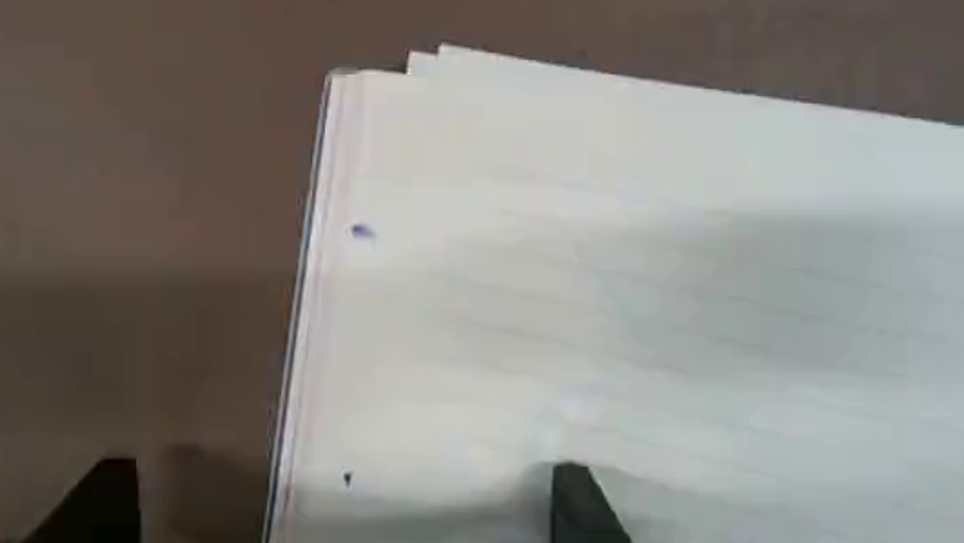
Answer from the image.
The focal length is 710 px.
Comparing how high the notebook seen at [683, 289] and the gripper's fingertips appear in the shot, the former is higher.
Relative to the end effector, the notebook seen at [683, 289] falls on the right.
